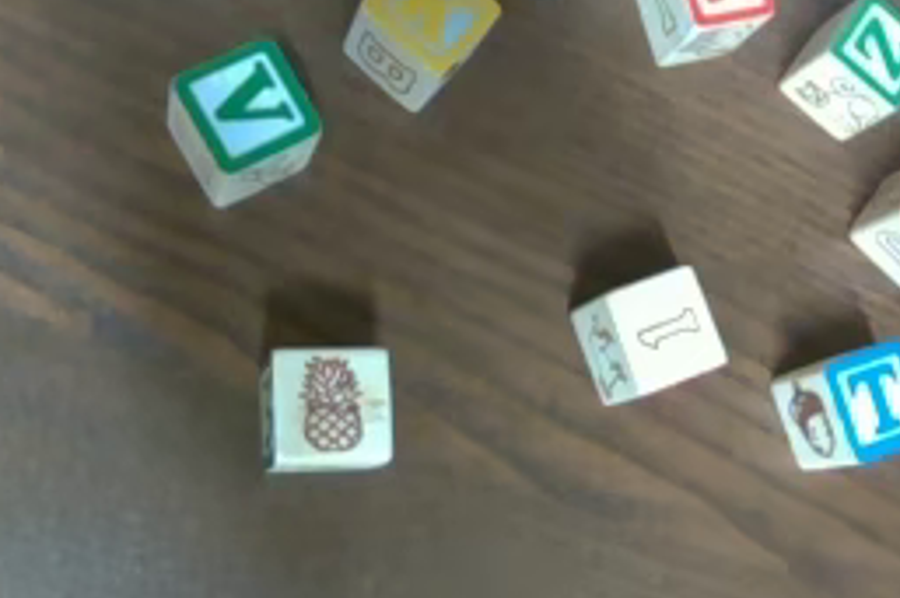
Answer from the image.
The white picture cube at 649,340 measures 4 cm across.
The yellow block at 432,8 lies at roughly 32 cm from the camera.
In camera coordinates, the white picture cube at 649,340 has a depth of 32 cm.
